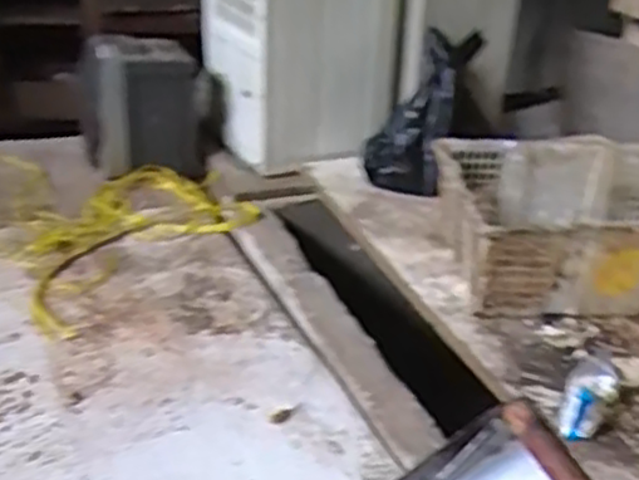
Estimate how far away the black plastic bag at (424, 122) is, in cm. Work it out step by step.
Edge pixels: (444, 34), (391, 190)
True span ≈ 32.4 cm
Apparent span = √((444 − 391)² + (190 − 34)²) = 165 px
Focal length ≈ 840 px
Distance from the camera = focal length × true span / apparent span = 840 × 32.4 / 165 = 164.9 cm
